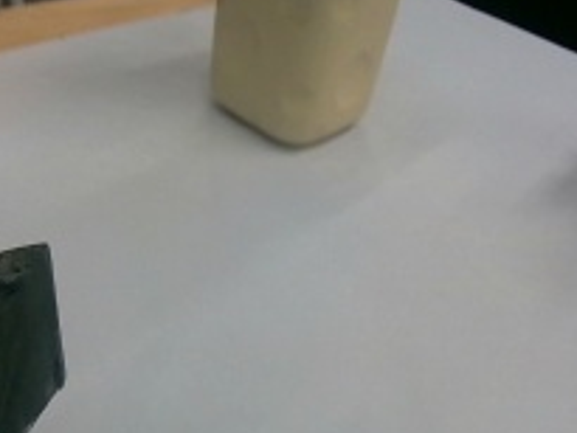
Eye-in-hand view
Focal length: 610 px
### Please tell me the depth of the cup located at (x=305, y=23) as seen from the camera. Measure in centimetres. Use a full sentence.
In this image, the depth of the cup located at (x=305, y=23) is roughly 31.0 cm.

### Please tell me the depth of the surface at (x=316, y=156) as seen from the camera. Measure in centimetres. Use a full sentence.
In this image, the depth of the surface at (x=316, y=156) is roughly 36.0 cm.

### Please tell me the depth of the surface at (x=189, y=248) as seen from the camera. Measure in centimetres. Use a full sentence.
In this image, the depth of the surface at (x=189, y=248) is roughly 27.7 cm.

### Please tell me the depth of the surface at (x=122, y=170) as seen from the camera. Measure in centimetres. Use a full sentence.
In this image, the depth of the surface at (x=122, y=170) is roughly 31.3 cm.

